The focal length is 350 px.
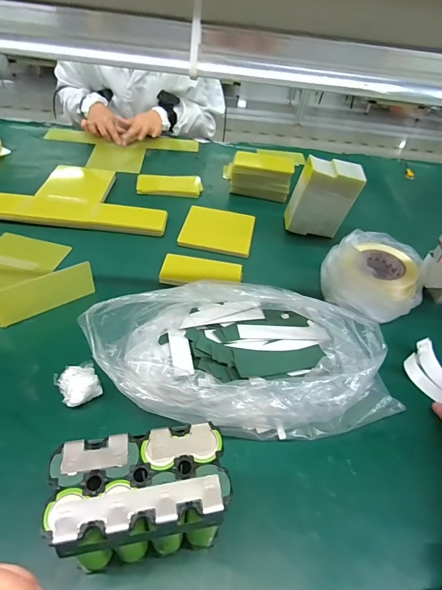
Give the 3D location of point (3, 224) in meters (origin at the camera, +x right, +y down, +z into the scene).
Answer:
(-0.433, -0.141, 0.707)

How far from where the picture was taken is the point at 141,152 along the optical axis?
39.29 inches

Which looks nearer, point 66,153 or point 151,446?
point 151,446

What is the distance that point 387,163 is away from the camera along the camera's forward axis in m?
1.038

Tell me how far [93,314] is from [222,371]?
175 millimetres

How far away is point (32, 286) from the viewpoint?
0.525 m

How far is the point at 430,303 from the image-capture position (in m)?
0.635

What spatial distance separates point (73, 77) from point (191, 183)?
1.929 ft

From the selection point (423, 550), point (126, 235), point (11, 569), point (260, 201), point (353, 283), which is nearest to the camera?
point (11, 569)

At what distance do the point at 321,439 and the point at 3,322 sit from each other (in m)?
0.481

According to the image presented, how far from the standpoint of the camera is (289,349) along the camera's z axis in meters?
0.519

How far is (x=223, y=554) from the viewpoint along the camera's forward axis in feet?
1.194

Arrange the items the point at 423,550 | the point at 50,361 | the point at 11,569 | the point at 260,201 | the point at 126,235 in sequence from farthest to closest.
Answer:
the point at 260,201
the point at 126,235
the point at 50,361
the point at 423,550
the point at 11,569

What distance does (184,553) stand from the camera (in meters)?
0.364

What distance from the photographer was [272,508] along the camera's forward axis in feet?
1.287

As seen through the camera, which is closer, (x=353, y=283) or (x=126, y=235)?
(x=353, y=283)

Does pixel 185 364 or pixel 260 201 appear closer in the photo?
pixel 185 364

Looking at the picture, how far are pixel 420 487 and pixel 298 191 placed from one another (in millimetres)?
544

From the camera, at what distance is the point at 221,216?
2.535 ft

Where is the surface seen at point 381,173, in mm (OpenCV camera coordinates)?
(456, -345, 1007)

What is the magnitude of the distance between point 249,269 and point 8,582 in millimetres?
551

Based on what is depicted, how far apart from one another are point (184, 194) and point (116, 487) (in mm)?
682

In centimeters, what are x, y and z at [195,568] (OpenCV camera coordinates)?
(-2.6, 27.4, 35.5)
